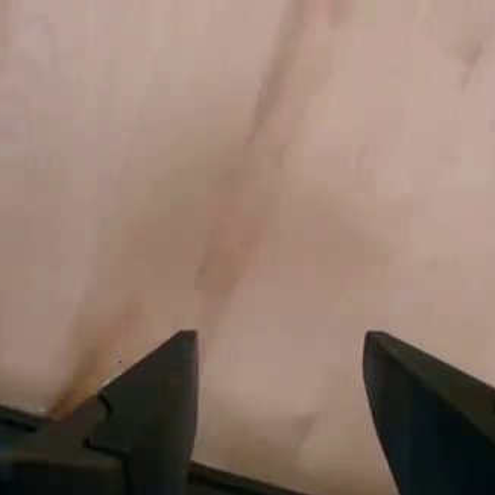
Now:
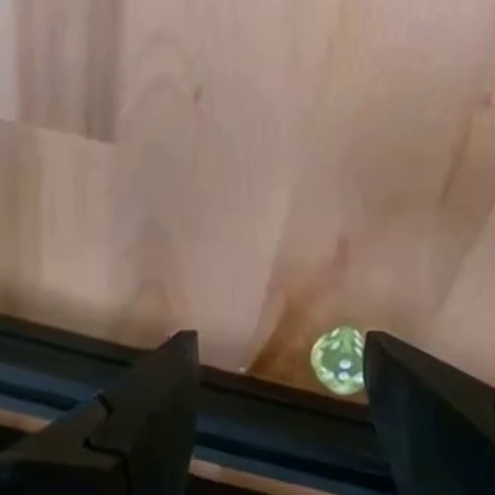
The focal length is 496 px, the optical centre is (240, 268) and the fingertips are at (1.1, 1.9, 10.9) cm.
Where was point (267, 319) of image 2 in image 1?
[66, 366]
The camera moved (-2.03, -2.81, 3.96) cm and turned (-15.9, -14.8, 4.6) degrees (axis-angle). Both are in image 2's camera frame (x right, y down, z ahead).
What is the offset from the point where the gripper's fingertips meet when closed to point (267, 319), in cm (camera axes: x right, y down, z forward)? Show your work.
Same point in image 1: (66, 366)
Lens distortion: small
Without the rotation = (66, 366) rotated by (15.9, 14.8, -4.6) degrees = (205, 233)
Parallax in y = 233 - 319 = -86 px
Pixels from centre = 233 - 268 = -35 px
Depth = (focal length × move down - pixels from centre × move ahead) / parallax = (496 × (-2.81) - (-35) × 3.96) / (-86) = (-1393.76 - (-138.6)) / (-86) = -1255.16 / (-86) = 14.6 cm
Right of the camera = (x - centre x) × depth / focal length = (267 - 240) × 14.6 / 496 = 0.8 cm
Down from the camera = (y - centre y) × depth / focal length = (319 - 268) × 14.6 / 496 = 1.5 cm
Offset = (right, down, depth) - fingertips = (0.8, 1.5, 14.6) - (1.1, 1.9, 10.9) = (-0.3, -0.4, 3.7) cm
If I closed now, would that point be between the fingertips? no
